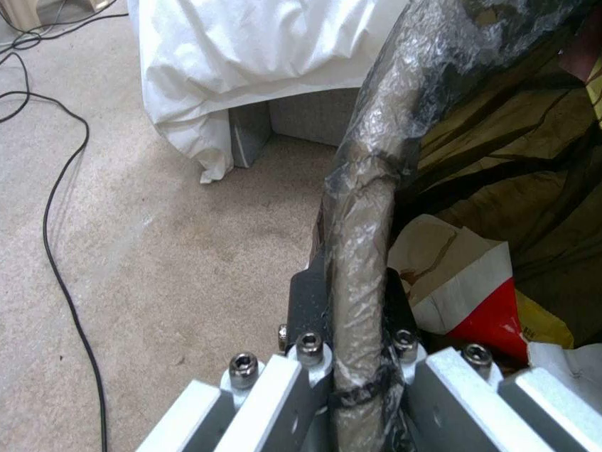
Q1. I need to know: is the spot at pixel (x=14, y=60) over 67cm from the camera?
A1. yes

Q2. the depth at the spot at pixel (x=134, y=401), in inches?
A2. 19.1in

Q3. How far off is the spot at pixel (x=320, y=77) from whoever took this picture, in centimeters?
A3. 51.5cm

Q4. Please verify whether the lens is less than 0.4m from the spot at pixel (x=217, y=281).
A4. no

